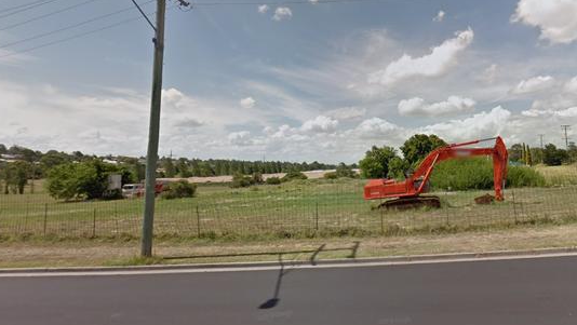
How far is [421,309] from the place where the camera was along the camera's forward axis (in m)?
5.31

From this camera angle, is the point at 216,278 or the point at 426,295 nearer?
the point at 426,295

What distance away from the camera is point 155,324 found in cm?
529

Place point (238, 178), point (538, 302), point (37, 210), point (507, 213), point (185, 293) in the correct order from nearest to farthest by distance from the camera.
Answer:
point (538, 302)
point (185, 293)
point (507, 213)
point (37, 210)
point (238, 178)

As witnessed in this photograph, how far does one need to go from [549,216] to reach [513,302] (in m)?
9.56

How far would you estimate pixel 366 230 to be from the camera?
1188 cm

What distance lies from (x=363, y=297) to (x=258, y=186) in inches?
2612

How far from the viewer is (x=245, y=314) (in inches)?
216

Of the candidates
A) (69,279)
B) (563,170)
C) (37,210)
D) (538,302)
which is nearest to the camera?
(538,302)

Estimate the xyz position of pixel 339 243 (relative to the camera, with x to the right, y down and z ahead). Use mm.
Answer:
(1482, 2342, 10567)

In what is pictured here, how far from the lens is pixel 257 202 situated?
1243 inches

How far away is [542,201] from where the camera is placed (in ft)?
65.9

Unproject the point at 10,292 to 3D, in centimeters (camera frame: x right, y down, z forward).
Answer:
(-564, 263, 745)

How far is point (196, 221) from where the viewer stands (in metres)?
19.1

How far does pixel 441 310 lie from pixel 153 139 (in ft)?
25.8

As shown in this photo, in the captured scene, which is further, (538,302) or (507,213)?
(507,213)

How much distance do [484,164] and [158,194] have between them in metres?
38.3

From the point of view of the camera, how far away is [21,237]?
531 inches

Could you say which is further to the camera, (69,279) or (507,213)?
(507,213)

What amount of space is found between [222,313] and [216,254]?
4585mm

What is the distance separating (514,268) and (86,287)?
8.64 metres

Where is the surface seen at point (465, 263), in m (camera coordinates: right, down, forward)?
(3.78, 2.18, 7.83)

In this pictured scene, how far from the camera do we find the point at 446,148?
18.4m
